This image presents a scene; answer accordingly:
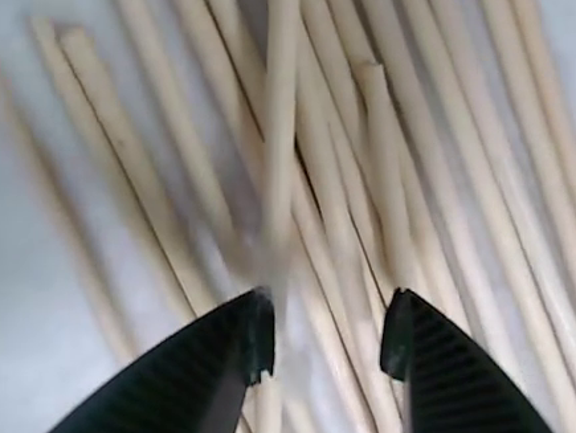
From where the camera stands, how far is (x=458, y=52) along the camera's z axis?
0.443 ft

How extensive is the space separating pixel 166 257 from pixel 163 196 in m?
0.01

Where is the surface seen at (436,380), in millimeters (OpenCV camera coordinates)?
(25, 28, 101)

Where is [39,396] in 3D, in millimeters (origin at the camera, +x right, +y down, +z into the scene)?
(-62, 45, 153)

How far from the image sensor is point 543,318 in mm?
150

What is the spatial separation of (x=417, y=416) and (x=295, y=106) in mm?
74

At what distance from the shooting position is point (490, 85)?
13.9 centimetres

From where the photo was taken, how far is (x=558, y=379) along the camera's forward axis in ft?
0.51

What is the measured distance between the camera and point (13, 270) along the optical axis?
5.69 inches

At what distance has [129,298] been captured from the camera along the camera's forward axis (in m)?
0.15

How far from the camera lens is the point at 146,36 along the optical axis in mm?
133

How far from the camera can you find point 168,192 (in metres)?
0.14

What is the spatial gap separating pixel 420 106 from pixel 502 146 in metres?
0.02

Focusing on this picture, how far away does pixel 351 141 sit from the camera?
0.14 metres

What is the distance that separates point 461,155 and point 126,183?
0.263 feet

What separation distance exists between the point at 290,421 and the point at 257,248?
4.6 cm

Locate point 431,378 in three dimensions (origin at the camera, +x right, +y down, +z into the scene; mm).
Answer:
(24, 27, 102)
